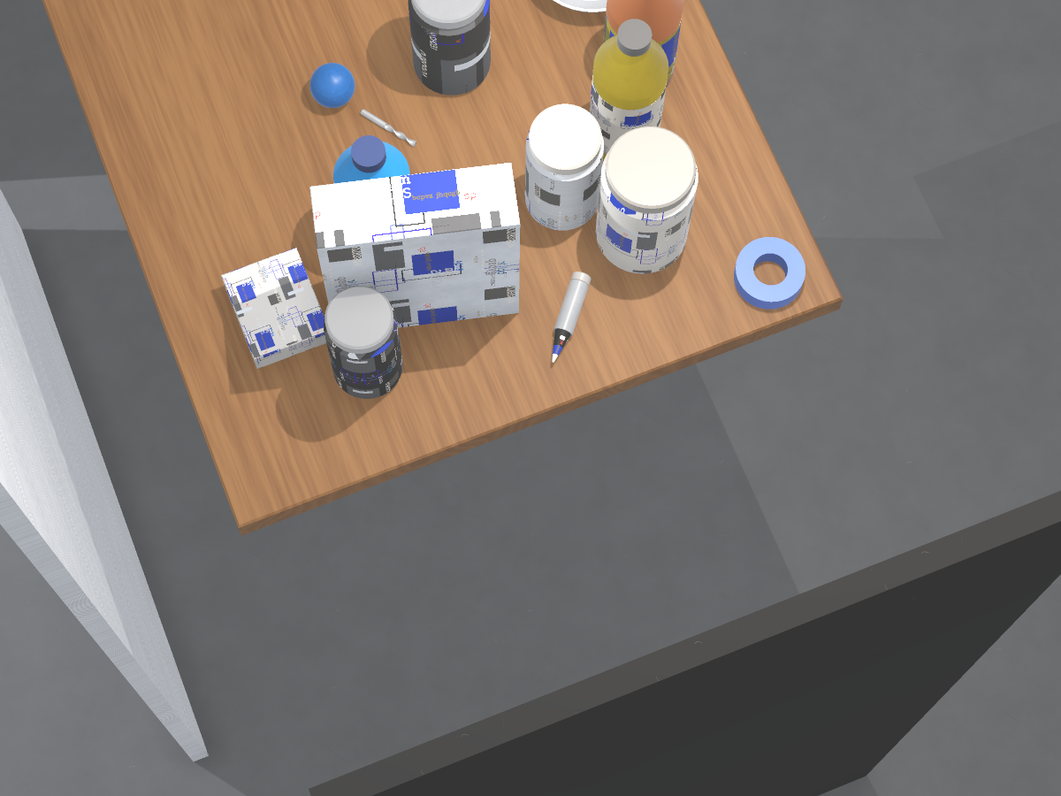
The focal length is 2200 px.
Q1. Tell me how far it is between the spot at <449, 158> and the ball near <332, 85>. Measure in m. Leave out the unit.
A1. 0.13

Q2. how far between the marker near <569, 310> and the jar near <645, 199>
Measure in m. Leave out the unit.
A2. 0.16

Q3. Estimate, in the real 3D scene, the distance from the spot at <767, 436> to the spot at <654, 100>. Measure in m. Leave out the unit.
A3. 0.98

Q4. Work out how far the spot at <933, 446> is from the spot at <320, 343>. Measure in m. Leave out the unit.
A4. 1.13

